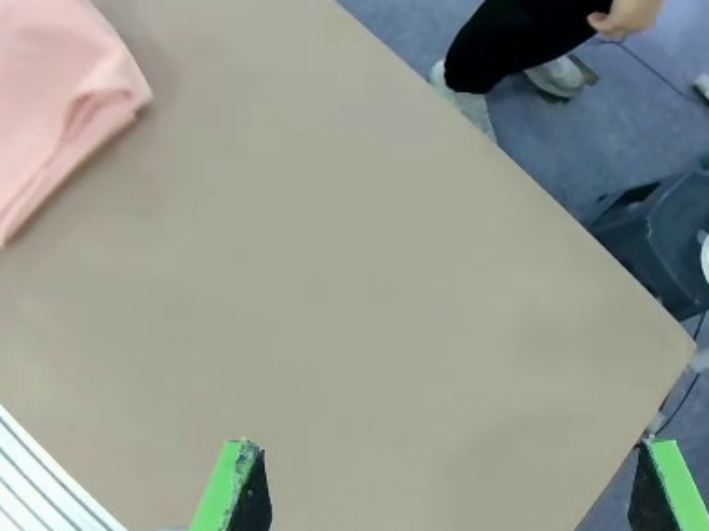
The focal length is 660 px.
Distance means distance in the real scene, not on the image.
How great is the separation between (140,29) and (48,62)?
0.154 m

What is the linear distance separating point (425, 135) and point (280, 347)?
0.963ft

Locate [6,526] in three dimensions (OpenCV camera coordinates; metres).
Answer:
(-0.469, 0.335, 0.737)

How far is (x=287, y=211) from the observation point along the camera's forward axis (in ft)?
2.339

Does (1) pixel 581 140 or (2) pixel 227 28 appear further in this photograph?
(1) pixel 581 140

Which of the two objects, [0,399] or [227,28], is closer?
[0,399]

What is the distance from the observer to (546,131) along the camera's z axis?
1788 mm

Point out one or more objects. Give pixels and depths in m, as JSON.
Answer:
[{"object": "towel", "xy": [17, 95], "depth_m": 0.600}]

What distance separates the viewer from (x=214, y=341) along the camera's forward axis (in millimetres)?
678

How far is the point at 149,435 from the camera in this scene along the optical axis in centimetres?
65.1

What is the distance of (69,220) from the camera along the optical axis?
2.227 ft

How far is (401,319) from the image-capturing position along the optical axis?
27.91 inches

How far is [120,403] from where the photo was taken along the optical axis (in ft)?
2.142

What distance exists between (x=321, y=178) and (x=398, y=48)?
113.5cm

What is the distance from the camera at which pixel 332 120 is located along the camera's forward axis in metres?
0.739

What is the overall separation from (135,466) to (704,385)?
162.3 centimetres

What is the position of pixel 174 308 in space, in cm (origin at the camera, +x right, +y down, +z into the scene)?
(-19.1, 4.5, 67.8)

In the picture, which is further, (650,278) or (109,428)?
(650,278)
